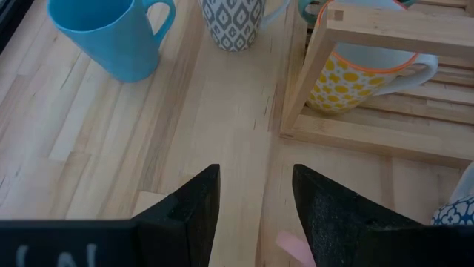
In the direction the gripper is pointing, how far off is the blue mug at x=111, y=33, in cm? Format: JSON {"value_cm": 15.4}
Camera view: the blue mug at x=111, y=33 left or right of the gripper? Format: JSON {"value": "left"}
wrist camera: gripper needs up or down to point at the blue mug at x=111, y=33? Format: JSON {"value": "up"}
